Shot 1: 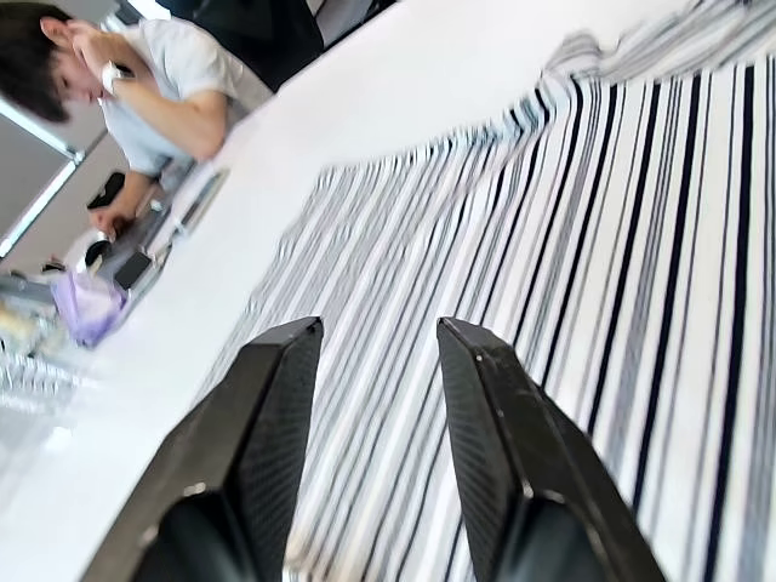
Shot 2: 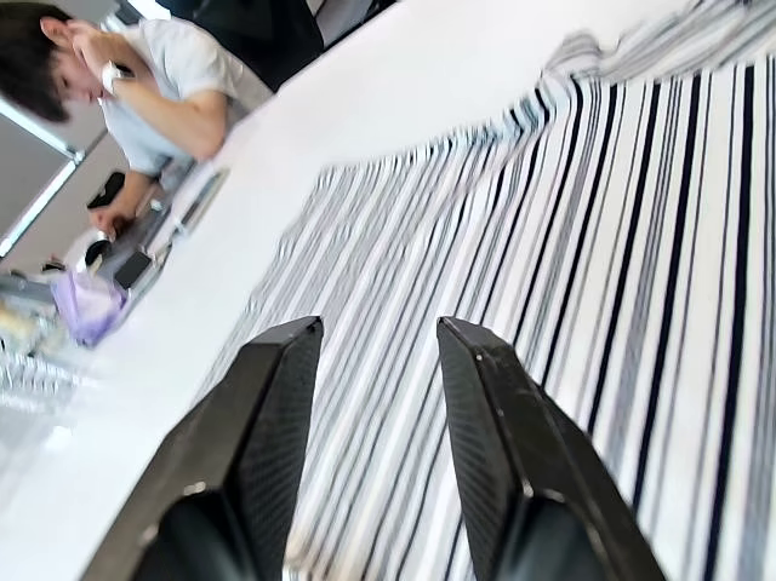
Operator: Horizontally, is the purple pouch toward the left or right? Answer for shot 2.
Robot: left
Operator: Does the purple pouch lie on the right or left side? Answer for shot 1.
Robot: left
